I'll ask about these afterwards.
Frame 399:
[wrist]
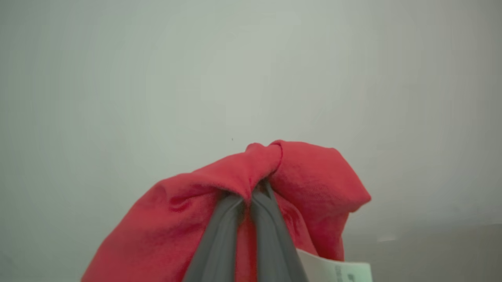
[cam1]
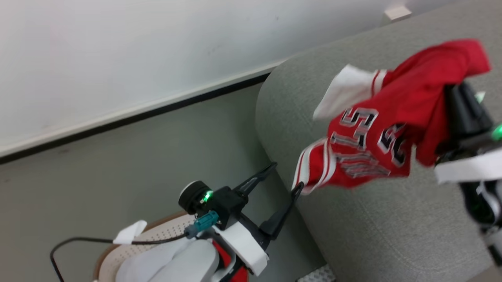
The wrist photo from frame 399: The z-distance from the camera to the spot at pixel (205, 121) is 608 mm.
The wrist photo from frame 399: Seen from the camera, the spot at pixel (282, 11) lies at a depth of 546 mm.
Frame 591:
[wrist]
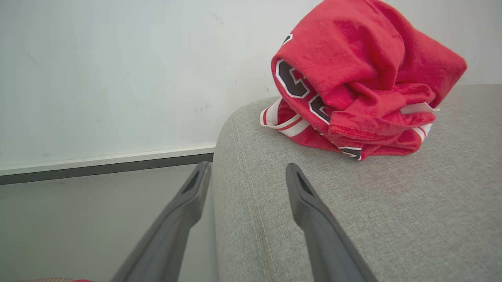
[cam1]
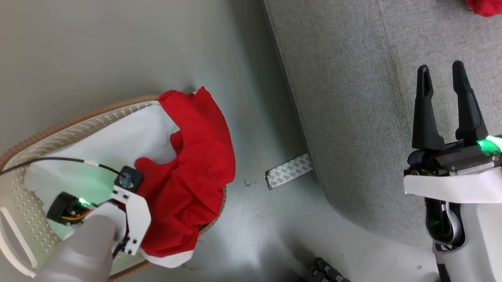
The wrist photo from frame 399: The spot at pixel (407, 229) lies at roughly 678 mm from the camera.
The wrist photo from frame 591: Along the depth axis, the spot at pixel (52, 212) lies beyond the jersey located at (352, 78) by 356 mm.
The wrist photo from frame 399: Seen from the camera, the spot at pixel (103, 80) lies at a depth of 580 mm.
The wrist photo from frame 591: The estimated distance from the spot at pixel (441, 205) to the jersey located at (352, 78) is 114 mm.
